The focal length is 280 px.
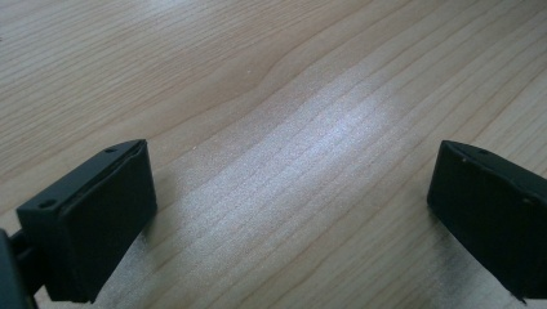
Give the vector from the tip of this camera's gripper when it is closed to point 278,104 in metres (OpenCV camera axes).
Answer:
(-0.003, -0.015, 0.004)

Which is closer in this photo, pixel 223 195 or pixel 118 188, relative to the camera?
pixel 118 188

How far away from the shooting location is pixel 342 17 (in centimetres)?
13.1

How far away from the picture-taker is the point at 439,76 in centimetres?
11.8

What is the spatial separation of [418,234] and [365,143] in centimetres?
3.6

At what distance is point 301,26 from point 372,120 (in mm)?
55

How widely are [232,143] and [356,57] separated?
6.6cm

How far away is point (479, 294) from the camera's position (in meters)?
0.087

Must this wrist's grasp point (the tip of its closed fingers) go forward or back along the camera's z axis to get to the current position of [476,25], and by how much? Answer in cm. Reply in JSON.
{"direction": "forward", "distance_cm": 2.3}

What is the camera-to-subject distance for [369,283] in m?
0.088

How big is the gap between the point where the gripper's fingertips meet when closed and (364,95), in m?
0.038

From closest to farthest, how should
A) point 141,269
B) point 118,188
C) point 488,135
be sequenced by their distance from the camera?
point 118,188
point 141,269
point 488,135

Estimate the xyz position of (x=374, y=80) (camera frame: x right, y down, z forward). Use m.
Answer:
(0.042, -0.031, 0.117)

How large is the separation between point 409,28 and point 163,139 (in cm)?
11.9

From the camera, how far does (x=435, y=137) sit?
108mm

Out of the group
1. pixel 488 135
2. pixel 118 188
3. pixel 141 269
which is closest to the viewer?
pixel 118 188

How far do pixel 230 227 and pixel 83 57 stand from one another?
9.8cm

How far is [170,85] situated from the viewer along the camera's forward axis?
115 millimetres

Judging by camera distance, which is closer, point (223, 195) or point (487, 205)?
point (487, 205)

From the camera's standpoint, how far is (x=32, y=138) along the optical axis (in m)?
0.105

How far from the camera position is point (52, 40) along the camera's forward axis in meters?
0.123

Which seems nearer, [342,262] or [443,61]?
[342,262]

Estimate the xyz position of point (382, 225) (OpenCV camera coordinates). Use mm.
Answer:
(37, 24, 95)

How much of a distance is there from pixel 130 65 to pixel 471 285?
0.150m

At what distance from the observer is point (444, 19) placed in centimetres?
13.1

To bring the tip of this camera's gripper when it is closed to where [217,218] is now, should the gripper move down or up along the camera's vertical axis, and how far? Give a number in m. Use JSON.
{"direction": "down", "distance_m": 0.026}

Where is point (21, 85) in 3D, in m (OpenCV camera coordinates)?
(-0.103, -0.028, 0.114)
